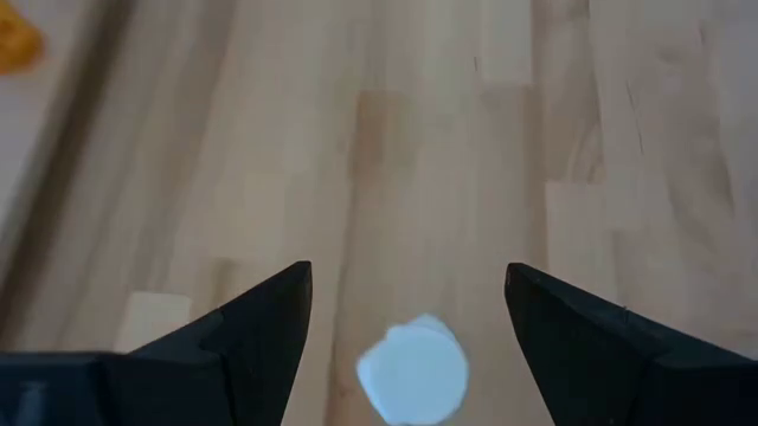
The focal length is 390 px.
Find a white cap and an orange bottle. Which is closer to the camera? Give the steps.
White cap: at (415, 366), depth ≈ 16.1 cm
Orange bottle: at (19, 34), depth ≈ 23.5 cm
Comparison: 16.1 < 23.5
Closer: white cap
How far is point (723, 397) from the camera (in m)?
0.048
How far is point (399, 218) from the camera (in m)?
0.268
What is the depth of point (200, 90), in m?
0.293
